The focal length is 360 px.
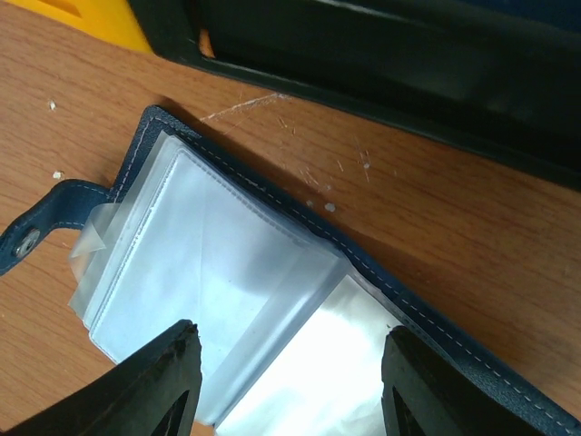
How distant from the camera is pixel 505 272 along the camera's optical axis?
0.103 m

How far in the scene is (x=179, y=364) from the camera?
0.077m

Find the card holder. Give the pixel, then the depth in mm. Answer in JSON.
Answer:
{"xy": [272, 263], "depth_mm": 110}

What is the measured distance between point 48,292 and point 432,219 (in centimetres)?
17.0

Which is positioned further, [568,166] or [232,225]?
[232,225]

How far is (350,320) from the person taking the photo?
0.109 metres

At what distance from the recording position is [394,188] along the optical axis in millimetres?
106

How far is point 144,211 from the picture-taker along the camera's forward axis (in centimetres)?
12.3

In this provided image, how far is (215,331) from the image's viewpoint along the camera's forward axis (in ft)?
0.407

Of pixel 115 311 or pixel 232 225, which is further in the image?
pixel 115 311

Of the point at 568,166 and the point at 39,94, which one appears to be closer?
the point at 568,166

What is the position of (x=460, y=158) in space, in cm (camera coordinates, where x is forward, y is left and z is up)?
(9.8, -4.7, 1.6)

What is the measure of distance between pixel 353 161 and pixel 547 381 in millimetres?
90

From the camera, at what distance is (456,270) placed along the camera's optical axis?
0.107m

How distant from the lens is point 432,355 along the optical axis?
0.072 metres

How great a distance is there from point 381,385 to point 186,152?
3.77 inches

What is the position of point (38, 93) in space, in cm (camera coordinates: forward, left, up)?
(13.6, 9.7, 4.8)

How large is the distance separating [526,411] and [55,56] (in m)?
0.189
